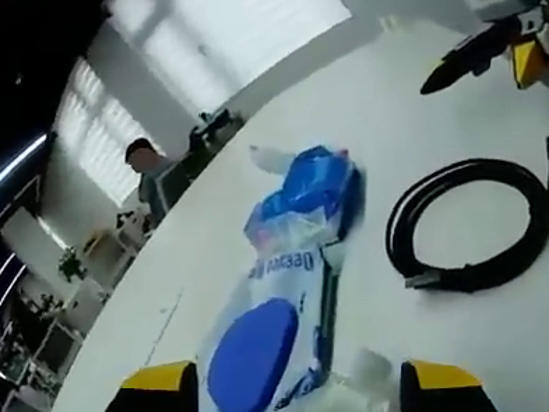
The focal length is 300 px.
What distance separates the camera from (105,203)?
4212 mm

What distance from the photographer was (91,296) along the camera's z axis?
2.633 metres

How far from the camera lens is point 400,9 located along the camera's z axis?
154.4 centimetres

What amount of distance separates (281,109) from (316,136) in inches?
24.22

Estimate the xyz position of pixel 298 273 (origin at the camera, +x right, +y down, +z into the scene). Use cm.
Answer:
(2.1, 6.0, 26.1)

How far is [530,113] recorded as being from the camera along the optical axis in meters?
0.213

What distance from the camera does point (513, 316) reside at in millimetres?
117

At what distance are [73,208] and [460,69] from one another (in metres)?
5.609

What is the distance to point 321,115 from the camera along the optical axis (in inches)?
27.07

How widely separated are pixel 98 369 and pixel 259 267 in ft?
1.643

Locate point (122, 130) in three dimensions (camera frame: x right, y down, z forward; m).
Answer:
(-1.898, -0.951, 3.248)

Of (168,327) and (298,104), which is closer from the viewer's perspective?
(168,327)

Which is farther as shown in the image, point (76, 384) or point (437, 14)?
point (437, 14)

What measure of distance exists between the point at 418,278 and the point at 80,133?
4.656 meters

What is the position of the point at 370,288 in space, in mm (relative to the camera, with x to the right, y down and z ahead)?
(73, 63, 212)

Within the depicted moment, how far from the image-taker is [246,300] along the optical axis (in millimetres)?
282

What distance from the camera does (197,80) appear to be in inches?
100.03

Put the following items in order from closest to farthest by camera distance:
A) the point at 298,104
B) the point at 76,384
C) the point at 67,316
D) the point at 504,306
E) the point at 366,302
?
the point at 504,306 → the point at 366,302 → the point at 76,384 → the point at 298,104 → the point at 67,316

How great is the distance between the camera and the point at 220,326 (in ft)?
0.901

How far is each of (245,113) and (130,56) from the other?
1461 millimetres

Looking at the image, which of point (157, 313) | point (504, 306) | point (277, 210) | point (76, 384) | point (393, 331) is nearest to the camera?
point (504, 306)

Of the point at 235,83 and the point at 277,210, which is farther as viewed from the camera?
the point at 235,83

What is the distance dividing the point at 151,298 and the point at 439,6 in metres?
2.189
